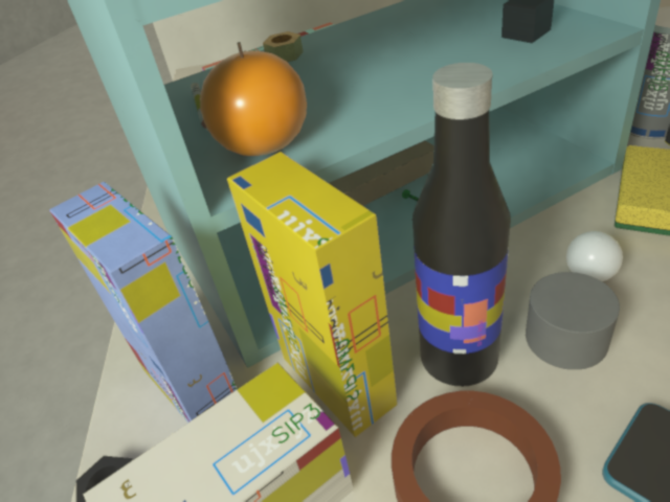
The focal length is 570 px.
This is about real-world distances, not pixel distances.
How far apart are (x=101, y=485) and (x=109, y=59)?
0.861ft

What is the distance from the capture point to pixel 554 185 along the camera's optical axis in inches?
22.21

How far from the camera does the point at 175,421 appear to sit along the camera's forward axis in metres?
0.433

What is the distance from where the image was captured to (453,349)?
0.395 meters

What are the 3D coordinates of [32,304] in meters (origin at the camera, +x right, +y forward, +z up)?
(-1.011, 1.900, -0.181)

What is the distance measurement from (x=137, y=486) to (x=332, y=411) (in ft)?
0.494

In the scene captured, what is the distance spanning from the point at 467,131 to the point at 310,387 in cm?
23.6

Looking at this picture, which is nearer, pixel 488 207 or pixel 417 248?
pixel 488 207

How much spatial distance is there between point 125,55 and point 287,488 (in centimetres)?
25.0

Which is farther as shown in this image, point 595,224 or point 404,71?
point 595,224

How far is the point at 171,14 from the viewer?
11.45 inches

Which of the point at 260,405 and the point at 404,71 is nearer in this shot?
the point at 260,405

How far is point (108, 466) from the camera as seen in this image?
0.390 metres

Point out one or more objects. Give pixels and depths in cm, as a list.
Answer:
- box (148,296): 33.0 cm
- cylinder (571,320): 40.0 cm
- ball (595,255): 45.3 cm
- nut (284,45): 52.9 cm

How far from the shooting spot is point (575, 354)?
40.7 centimetres

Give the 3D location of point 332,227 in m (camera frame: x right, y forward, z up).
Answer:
(-0.001, 0.296, 0.012)

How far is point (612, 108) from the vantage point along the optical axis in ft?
1.806

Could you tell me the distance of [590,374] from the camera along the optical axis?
41.4 centimetres
